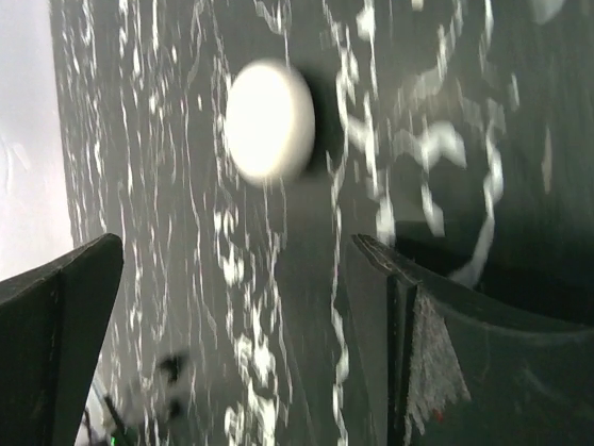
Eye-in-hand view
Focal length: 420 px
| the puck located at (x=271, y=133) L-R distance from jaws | right by 15 millimeters |
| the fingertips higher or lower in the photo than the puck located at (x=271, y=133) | lower |
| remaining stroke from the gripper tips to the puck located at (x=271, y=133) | 44 millimeters |
